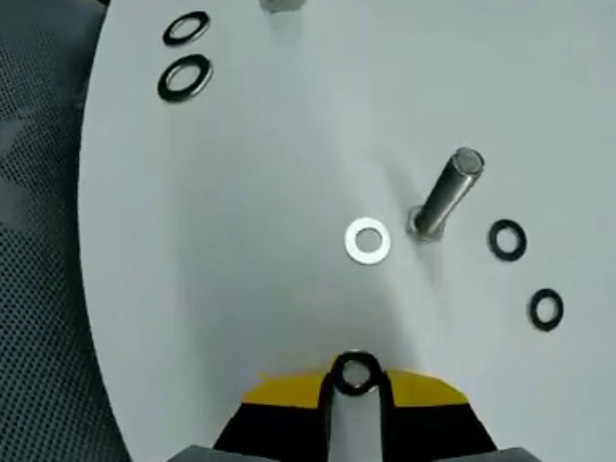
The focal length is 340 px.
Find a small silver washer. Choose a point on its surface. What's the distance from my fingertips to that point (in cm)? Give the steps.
Where the fingertips would meet: at (369, 362), depth ≈ 12.8 cm
Small silver washer: at (365, 257), depth ≈ 13.9 cm
Ahead = object depth - fingertip depth = 13.9 - 12.8 = 1.1 cm
Right of the fingertips ≈ -0.1 cm
Down from the fingertips ≈ -4.2 cm
Total distance = √(ahead² + right² + down²) = √(1.1² + (-0.1)² + (-4.2)²) = 4.3 cm
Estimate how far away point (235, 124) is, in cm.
16.0
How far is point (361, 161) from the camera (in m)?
0.152
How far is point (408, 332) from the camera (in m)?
0.130
